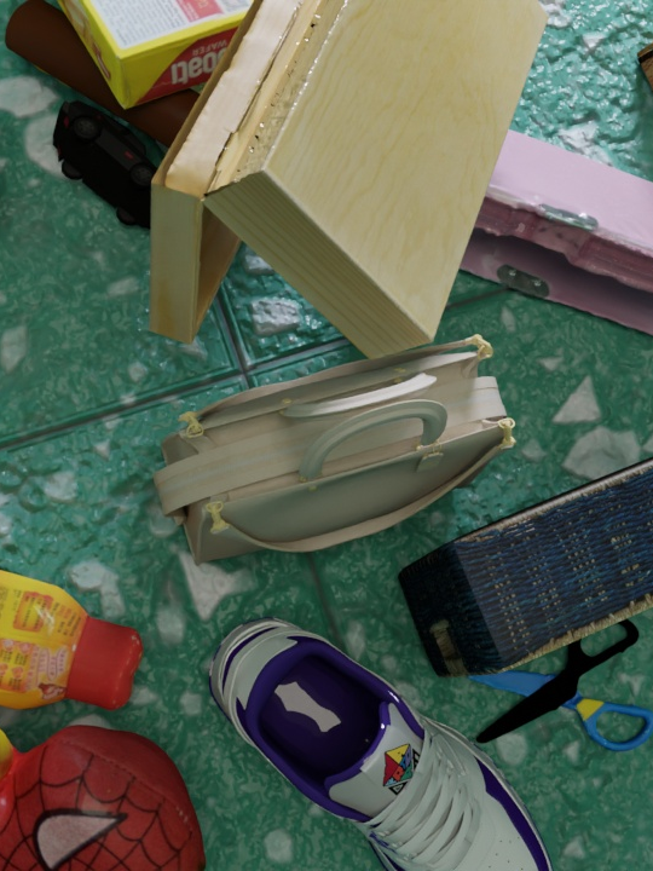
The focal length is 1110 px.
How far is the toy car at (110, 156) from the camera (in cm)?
68.1
